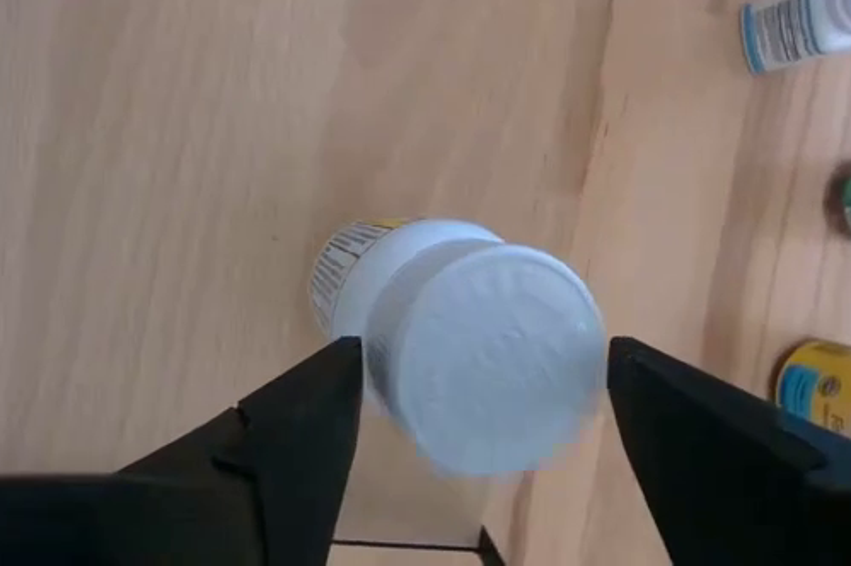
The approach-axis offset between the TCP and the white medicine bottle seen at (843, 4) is 0.242 meters.
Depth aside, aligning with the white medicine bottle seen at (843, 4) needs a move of 0.214 meters to the right and 0.083 meters up.
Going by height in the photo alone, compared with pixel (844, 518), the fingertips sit higher.
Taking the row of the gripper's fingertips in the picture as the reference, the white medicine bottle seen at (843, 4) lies above it.
